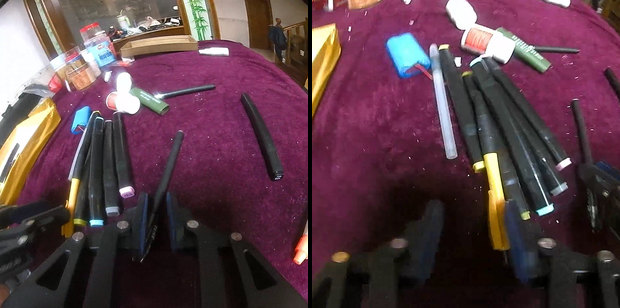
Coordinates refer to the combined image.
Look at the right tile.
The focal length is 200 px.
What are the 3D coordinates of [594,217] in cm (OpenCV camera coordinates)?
(10.7, 5.4, 13.7)

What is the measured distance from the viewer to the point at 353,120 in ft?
0.546

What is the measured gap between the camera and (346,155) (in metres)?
0.150

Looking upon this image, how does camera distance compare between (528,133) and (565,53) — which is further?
(565,53)

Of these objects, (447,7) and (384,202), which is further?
(447,7)

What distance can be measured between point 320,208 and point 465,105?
5.83 inches

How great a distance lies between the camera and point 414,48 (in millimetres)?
199

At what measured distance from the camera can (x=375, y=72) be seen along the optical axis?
0.198 metres

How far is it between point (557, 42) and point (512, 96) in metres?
0.193

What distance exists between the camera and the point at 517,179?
0.140 metres

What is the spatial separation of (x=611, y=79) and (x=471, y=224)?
28.7 centimetres

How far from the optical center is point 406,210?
0.136 meters

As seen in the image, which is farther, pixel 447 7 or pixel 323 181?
pixel 447 7

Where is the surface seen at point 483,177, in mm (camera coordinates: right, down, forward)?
(13, 18, 153)

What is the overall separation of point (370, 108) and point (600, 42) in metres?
0.445

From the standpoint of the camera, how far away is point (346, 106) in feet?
0.568

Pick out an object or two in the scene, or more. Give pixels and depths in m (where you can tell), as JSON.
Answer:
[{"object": "yellow-ended pen", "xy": [495, 187], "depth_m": 0.134}, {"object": "red-and-white bottle", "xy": [489, 43], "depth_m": 0.196}, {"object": "blue battery pack", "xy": [407, 53], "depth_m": 0.193}, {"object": "clear tube", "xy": [443, 102]}, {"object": "green tube", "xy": [524, 50], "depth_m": 0.213}]

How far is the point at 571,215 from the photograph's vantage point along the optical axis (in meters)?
0.143
